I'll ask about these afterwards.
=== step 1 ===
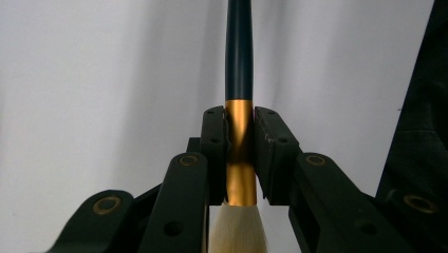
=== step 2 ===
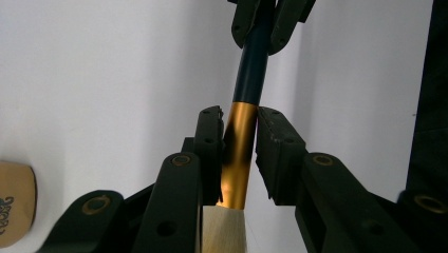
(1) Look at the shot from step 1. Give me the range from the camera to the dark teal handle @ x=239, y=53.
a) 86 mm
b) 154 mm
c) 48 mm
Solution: a)
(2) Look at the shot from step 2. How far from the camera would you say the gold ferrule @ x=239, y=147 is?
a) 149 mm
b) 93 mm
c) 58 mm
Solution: b)
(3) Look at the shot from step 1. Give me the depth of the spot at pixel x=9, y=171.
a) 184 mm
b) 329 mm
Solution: a)
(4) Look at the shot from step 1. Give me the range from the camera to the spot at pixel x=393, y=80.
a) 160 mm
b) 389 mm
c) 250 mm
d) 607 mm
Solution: a)
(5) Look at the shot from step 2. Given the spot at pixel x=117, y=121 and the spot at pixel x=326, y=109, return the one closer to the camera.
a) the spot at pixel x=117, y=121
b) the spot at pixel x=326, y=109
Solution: b)
